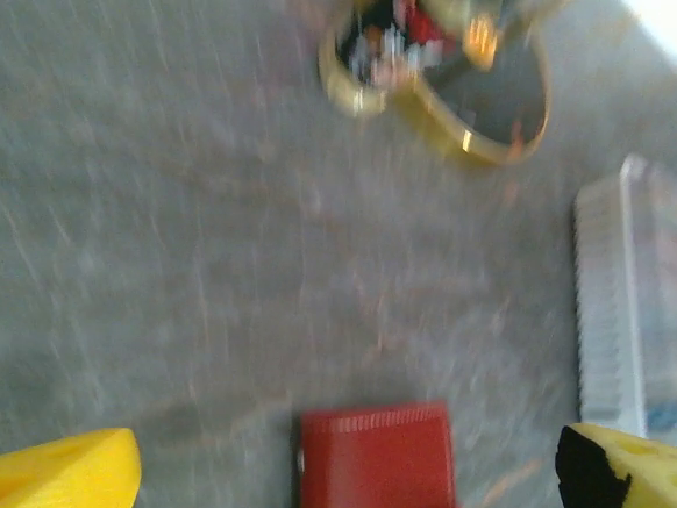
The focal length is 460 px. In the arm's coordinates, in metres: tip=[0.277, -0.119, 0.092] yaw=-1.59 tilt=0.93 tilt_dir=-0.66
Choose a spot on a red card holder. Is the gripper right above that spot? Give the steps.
Red card holder: pixel (376, 465)
Spot straight below the gripper: (198, 429)
Offset right in the picture ≈ 0.060 m
Offset up in the picture ≈ -0.015 m
Picture right, in the arm's axes = (cos(yaw), sin(yaw)) = (cos(-1.59), sin(-1.59)) = (-0.019, -1.000)
Picture up, in the arm's axes = (-sin(yaw), cos(yaw)) = (1.000, -0.019)
Move = offset right * picture right + offset up * picture up = 0.060 * (-0.019, -1.000) + (-0.015) * (1.000, -0.019) = (-0.016, -0.060) m
New position = tip + move = (0.277, -0.119) + (-0.016, -0.060) = (0.261, -0.179) m
Distance to move = sqrt((-0.016)^2 + (-0.060)^2) = 0.062 m
Lined up (within 0.02 m)? 0.062 >= 0.02, so no
